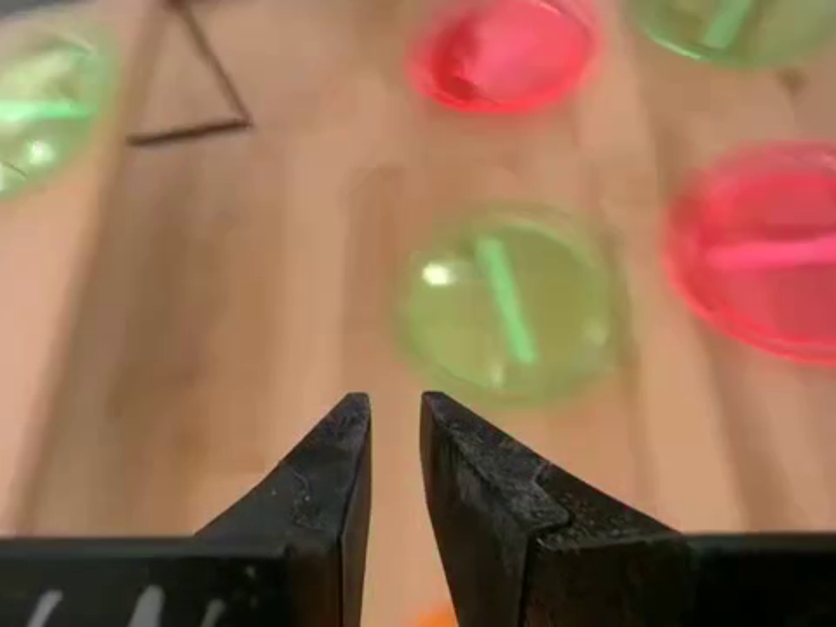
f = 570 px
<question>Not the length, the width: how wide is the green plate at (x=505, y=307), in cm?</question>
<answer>14.3 cm</answer>
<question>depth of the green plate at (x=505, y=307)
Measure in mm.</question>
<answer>395 mm</answer>
